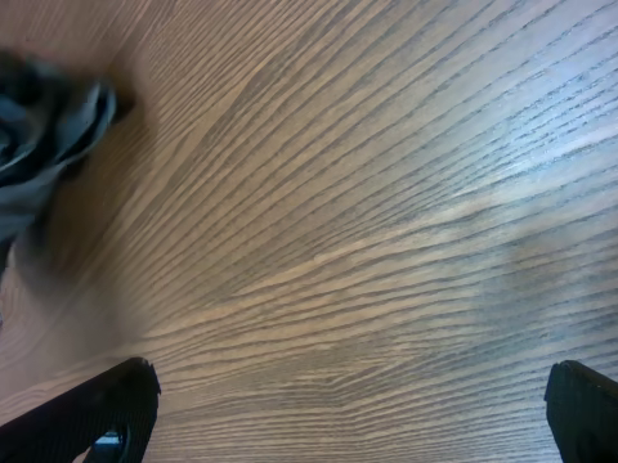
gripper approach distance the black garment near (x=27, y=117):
239mm
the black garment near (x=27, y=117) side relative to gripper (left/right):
left
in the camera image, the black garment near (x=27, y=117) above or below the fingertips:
above
